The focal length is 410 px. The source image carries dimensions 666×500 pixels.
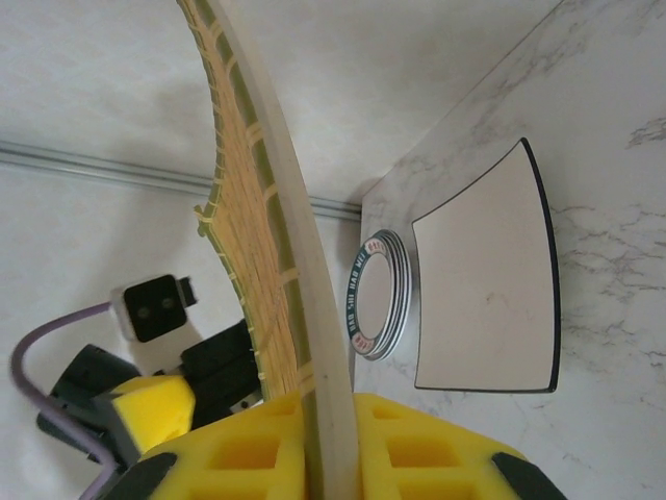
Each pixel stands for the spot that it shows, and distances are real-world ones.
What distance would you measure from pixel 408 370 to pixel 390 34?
1.346 ft

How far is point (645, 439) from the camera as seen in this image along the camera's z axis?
9.97 inches

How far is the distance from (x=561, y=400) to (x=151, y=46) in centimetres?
53.0

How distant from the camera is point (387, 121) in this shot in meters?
0.572

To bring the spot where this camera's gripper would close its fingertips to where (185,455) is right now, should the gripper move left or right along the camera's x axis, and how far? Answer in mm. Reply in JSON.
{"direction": "left", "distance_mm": 23}

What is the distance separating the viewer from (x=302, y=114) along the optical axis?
1.856 feet

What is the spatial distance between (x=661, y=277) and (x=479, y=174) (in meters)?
0.234

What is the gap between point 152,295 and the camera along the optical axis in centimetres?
29.1

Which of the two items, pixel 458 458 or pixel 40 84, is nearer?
pixel 458 458

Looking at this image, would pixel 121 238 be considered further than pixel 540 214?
Yes

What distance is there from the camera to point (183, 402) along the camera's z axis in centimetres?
21.0

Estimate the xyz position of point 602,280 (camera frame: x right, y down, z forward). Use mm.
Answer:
(197, 20, 297)

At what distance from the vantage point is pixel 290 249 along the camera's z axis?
70mm

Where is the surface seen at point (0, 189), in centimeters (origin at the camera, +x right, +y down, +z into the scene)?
(-57.2, -11.1, 69.9)

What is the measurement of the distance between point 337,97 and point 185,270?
0.441 m

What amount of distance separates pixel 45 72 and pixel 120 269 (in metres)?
0.345

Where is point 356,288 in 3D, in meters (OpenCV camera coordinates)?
(0.040, 0.058, 0.695)

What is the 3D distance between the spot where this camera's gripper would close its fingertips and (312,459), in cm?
3.0

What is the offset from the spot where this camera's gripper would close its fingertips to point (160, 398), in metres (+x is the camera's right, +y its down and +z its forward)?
(-0.088, 0.038, 0.114)

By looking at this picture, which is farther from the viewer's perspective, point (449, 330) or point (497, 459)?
point (449, 330)

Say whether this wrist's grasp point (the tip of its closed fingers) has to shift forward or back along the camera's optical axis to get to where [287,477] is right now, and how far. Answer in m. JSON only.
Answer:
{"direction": "back", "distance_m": 0.036}

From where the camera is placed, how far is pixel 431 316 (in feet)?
1.668

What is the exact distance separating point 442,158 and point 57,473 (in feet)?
2.412

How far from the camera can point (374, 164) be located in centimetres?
69.7

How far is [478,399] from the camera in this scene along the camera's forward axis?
411 millimetres

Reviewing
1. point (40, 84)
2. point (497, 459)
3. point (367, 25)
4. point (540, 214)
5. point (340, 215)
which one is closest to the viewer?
point (497, 459)

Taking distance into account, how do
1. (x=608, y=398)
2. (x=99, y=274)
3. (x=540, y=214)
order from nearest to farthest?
1. (x=608, y=398)
2. (x=540, y=214)
3. (x=99, y=274)
